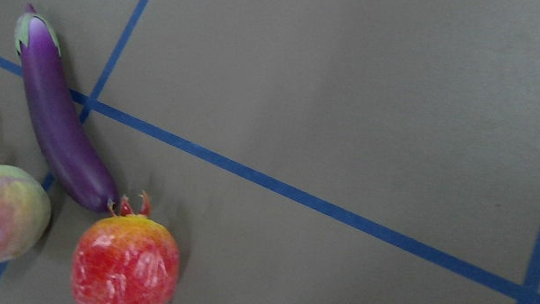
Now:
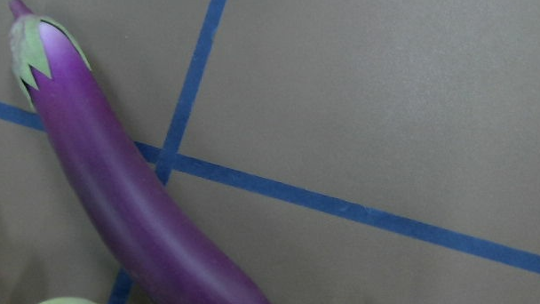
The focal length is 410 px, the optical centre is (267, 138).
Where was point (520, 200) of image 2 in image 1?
[256, 138]
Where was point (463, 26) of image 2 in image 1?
[256, 28]
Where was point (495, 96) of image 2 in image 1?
[261, 73]
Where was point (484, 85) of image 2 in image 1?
[257, 66]
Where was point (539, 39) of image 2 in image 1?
[301, 39]
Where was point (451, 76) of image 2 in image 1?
[239, 59]
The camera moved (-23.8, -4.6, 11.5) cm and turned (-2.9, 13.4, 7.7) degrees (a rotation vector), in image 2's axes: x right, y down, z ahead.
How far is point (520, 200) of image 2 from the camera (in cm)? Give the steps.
Same point in image 1: (256, 138)
Lens distortion: small
Corrected for the turn = (256, 138) rotated by (2.9, -13.4, -7.7) degrees = (157, 125)
Parallax in x = 157 - 520 = -363 px
Pixels from centre = 157 - 267 = -110 px
Depth = (focal length * move right - pixels from centre * move ahead) / parallax = (410 * (-23.8) - (-110) * 11.5) / (-363) = (-9758 - (-1265)) / (-363) = -8493 / (-363) = 23.4 cm
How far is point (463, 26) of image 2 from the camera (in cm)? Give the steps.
Same point in image 1: (256, 28)
Lens distortion: small
Corrected for the turn = (256, 28) rotated by (2.9, -13.4, -7.7) degrees = (140, 10)
Parallax in x = 140 - 463 = -323 px
Pixels from centre = 140 - 267 = -127 px
Depth = (focal length * move right - pixels from centre * move ahead) / parallax = (410 * (-23.8) - (-127) * 11.5) / (-323) = (-9758 - (-1460.5)) / (-323) = -8297.5 / (-323) = 25.7 cm
